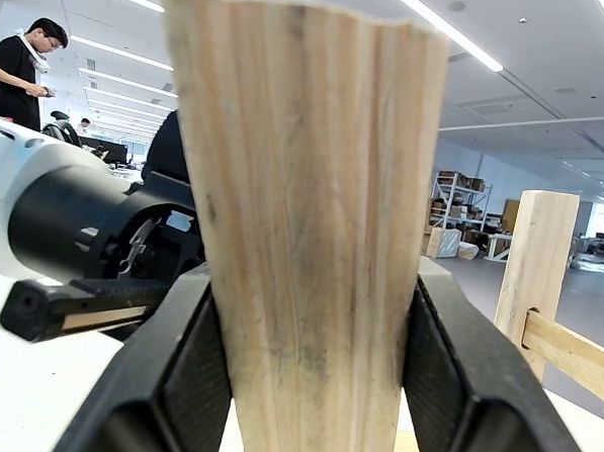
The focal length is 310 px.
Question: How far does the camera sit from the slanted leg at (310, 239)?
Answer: 2.4 inches

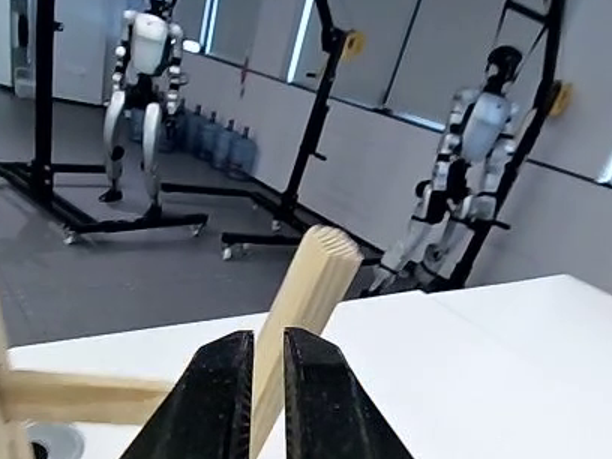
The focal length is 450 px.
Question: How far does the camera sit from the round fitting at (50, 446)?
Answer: 12.5 inches

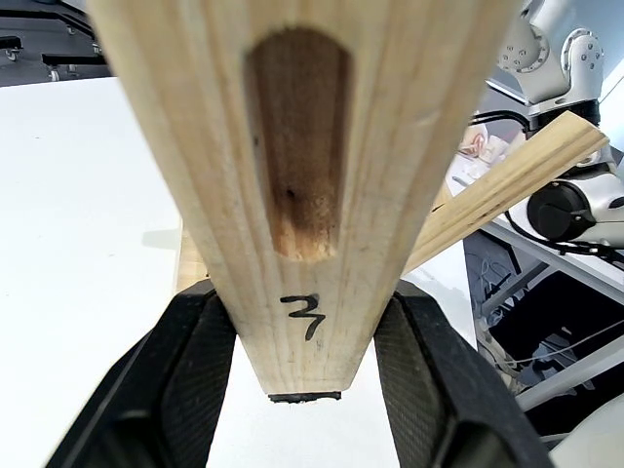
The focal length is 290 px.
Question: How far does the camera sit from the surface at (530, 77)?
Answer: 12.0 inches

